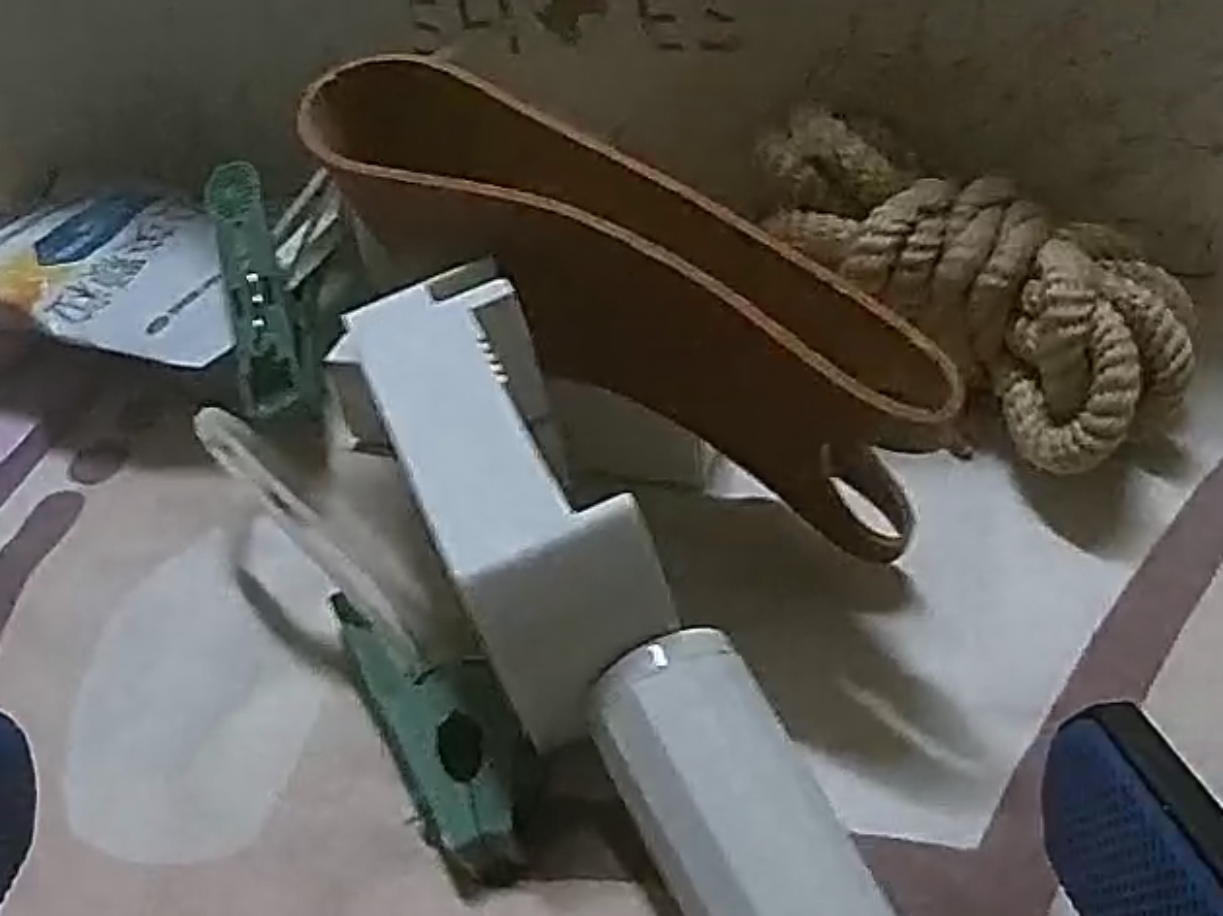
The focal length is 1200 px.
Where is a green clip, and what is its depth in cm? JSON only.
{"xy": [278, 369], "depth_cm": 20.2}
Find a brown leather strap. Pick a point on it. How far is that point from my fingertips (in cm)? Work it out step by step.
Where the fingertips would meet: pixel (554, 698), depth ~ 12.9 cm
Brown leather strap: pixel (655, 290), depth ~ 14.8 cm
Ahead = object depth - fingertip depth = 14.8 - 12.9 = 1.9 cm
Right of the fingertips ~ 1.3 cm
Down from the fingertips ~ -4.6 cm
Straight-line distance = sqrt(ahead**2 + right**2 + down**2) = sqrt(1.9**2 + 1.3**2 + (-4.6)**2) = 5.1 cm
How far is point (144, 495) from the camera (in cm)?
21.0
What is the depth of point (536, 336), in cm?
16.6
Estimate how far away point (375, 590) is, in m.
0.175
